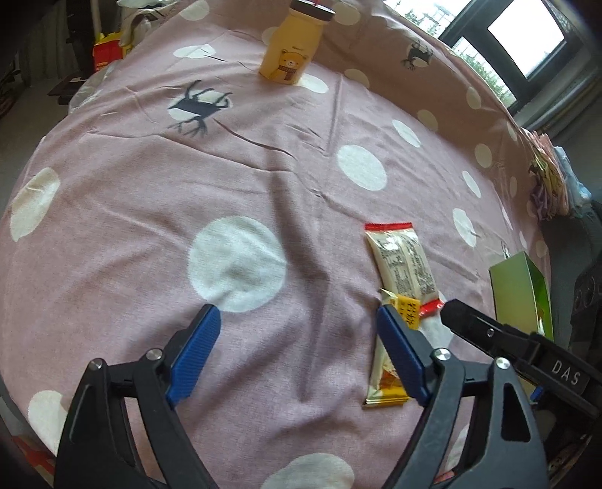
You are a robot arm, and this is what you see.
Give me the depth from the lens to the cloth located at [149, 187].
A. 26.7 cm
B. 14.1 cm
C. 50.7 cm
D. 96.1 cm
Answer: B
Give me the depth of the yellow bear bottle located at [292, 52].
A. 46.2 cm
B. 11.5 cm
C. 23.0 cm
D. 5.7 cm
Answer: C
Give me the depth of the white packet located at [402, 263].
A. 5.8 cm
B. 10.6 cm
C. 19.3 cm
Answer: C
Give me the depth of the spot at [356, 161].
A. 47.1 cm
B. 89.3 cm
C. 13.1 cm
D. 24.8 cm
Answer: D
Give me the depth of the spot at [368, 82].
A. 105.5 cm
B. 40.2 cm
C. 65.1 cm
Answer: B
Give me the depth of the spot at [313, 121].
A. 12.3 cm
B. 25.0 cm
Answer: B
